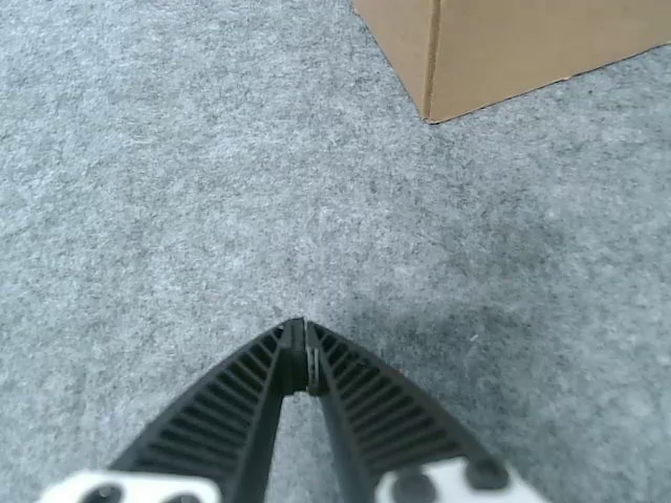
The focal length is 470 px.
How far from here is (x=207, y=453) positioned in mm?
81

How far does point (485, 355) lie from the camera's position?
6.42 inches

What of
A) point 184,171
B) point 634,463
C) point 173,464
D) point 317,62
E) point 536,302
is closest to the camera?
point 173,464

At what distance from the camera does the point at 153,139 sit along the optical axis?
22.1 cm

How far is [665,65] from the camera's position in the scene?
212 millimetres

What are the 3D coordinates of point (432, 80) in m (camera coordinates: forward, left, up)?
(0.192, -0.040, 0.069)

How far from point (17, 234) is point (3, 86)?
0.099 meters

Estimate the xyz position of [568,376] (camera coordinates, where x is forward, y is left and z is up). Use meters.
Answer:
(0.158, -0.078, -0.042)

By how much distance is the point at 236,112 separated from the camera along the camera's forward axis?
0.224 metres

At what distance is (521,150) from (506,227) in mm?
38

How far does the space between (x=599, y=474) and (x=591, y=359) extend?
3.5cm

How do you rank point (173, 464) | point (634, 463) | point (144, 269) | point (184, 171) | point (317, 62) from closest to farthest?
point (173, 464) → point (634, 463) → point (144, 269) → point (184, 171) → point (317, 62)

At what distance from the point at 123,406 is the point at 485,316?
132 mm

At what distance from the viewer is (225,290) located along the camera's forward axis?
18.3 centimetres

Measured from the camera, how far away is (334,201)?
7.71 inches

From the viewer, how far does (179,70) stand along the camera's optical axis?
9.44 inches

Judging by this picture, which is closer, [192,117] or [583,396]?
[583,396]

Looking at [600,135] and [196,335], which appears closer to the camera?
[196,335]

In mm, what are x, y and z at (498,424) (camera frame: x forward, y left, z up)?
(153, -53, -56)

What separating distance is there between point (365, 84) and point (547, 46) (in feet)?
0.258

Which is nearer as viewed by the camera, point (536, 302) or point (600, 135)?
point (536, 302)

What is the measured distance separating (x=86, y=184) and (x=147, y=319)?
7.5 cm

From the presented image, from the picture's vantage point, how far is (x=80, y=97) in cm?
23.8
